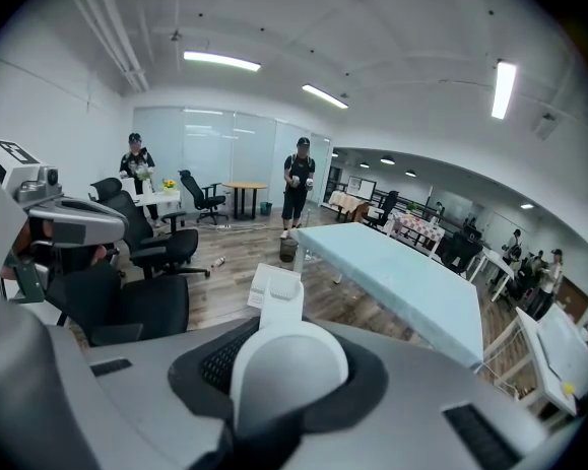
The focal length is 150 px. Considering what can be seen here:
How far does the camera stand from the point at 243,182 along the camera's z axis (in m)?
3.27

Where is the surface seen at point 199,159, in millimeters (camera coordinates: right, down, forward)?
(-1929, -1594, 2695)

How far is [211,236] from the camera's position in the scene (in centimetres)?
223.4

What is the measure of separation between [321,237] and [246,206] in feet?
10.07

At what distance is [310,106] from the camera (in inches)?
137.46

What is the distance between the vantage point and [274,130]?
3346 mm

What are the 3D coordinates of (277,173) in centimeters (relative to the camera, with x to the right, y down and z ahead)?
(-40.8, -162.1, 385.6)

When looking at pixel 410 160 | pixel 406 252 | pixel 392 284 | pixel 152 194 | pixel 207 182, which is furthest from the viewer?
pixel 410 160

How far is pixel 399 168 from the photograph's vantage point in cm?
480.2

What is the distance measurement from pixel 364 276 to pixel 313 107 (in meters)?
4.68

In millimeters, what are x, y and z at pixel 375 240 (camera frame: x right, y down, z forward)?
(633, 35, 1132)

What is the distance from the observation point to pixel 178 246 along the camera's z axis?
41.80 inches

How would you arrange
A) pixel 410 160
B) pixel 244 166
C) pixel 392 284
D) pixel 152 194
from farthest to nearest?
pixel 410 160, pixel 244 166, pixel 152 194, pixel 392 284

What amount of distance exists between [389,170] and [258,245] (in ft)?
18.67

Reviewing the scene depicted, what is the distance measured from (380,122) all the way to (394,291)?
13.996 ft

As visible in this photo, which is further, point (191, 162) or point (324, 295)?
point (191, 162)

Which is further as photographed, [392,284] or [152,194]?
[152,194]

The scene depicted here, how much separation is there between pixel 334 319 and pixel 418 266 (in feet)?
2.71

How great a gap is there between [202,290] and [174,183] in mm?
1264

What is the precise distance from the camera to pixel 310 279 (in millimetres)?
1721

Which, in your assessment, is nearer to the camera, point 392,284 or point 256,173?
point 392,284

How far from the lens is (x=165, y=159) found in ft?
7.48

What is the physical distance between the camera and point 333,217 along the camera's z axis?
13.887ft
